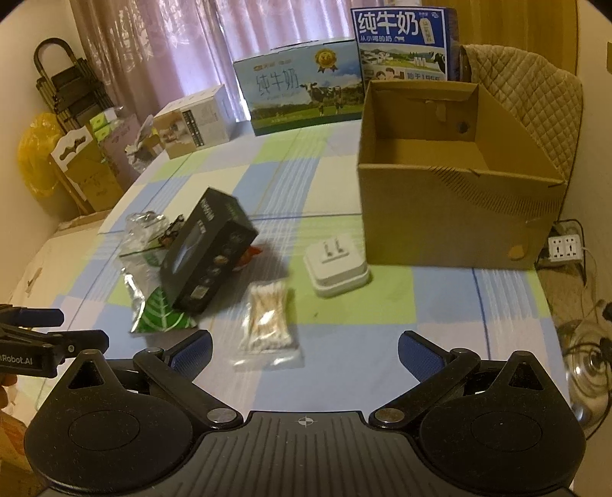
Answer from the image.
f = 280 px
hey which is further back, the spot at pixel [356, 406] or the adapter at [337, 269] Of the spot at pixel [356, 406] and the adapter at [337, 269], the camera is farther from the adapter at [337, 269].
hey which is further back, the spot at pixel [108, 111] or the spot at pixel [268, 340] Of the spot at pixel [108, 111] and the spot at pixel [268, 340], the camera is farther from the spot at pixel [108, 111].
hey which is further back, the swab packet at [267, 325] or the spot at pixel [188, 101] Of the swab packet at [267, 325] and the spot at pixel [188, 101], the camera is farther from the spot at pixel [188, 101].
